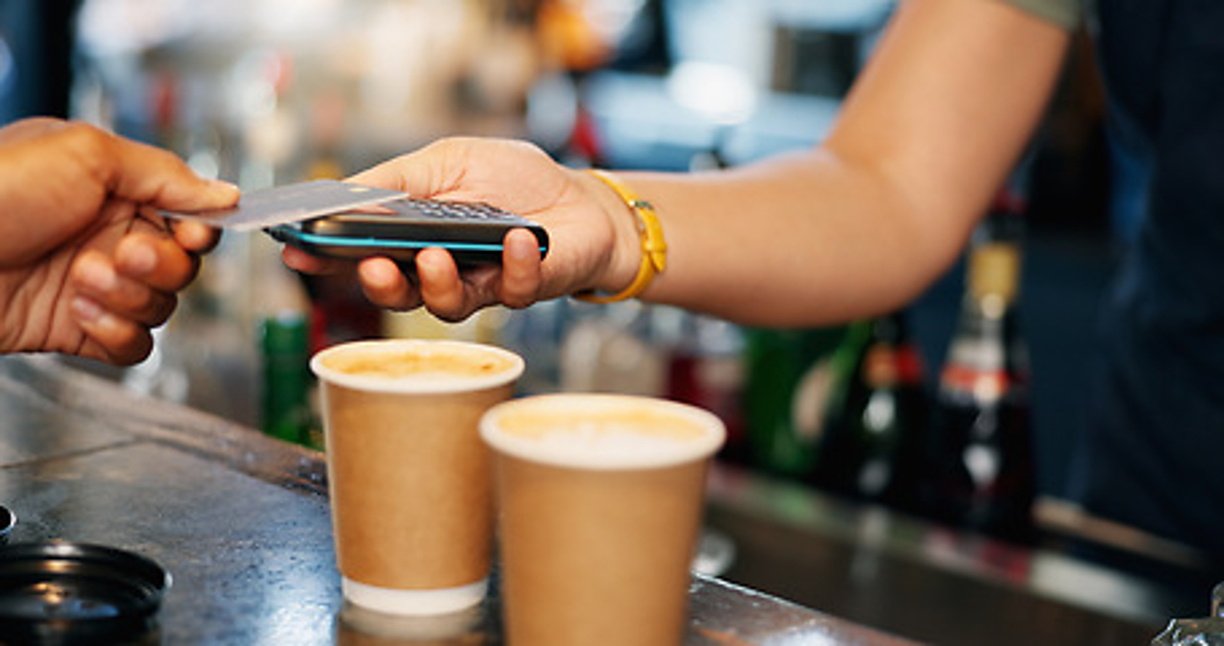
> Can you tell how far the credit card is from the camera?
33 inches
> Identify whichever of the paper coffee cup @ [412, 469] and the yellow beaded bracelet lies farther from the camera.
the yellow beaded bracelet
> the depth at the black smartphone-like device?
34 inches
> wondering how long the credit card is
4 inches
